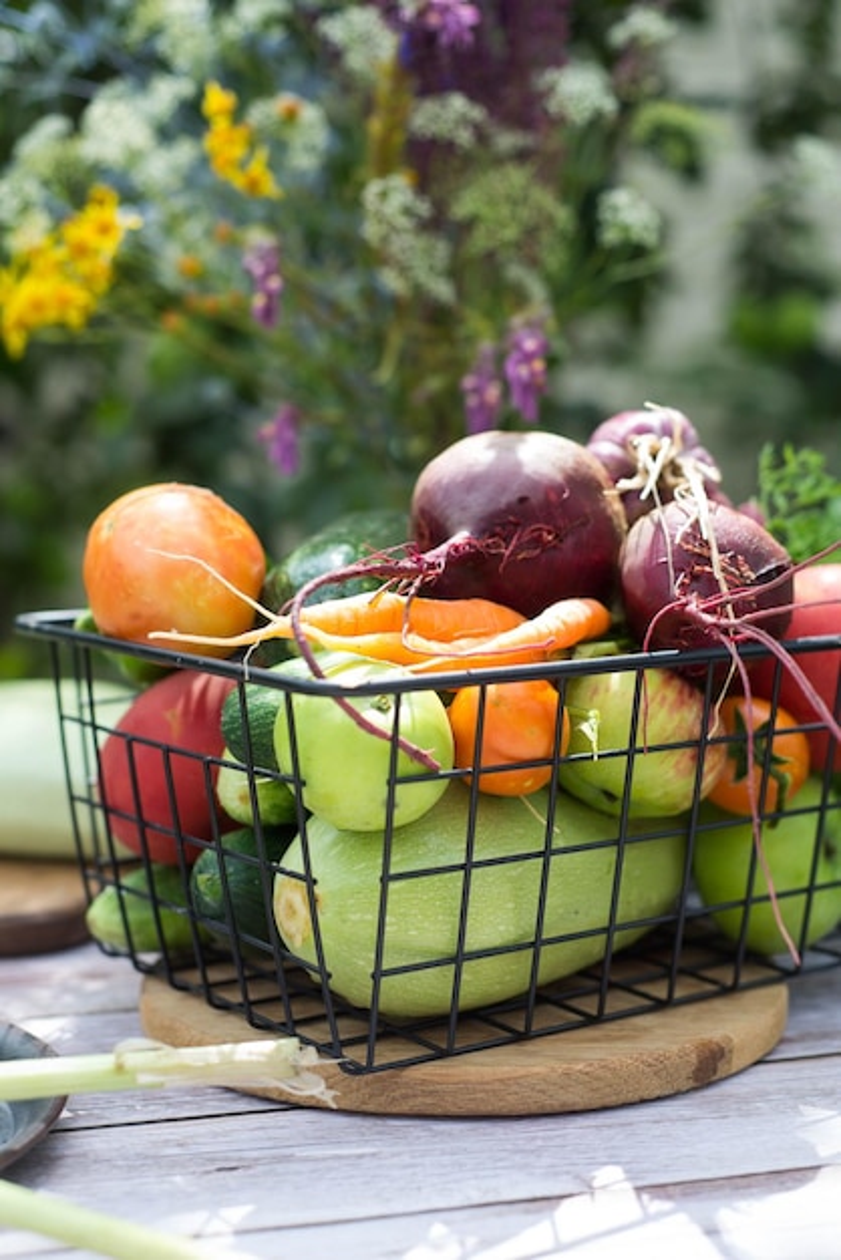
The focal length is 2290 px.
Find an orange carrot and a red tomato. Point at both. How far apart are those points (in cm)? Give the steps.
Orange carrot: pixel (435, 653), depth ≈ 81.8 cm
Red tomato: pixel (165, 765), depth ≈ 88.3 cm
Gap in the image plane ≈ 11.3 cm
Depth gap = 88.3 − 81.8 = 6.5 cm
Distance = √(gap in the image plane² + depth gap²) = √(11.3² + 6.5²) = 13.0 cm
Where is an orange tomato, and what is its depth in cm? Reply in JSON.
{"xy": [172, 566], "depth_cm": 88.0}
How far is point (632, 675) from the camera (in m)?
0.841
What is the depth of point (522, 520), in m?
0.869
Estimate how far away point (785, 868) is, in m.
0.920
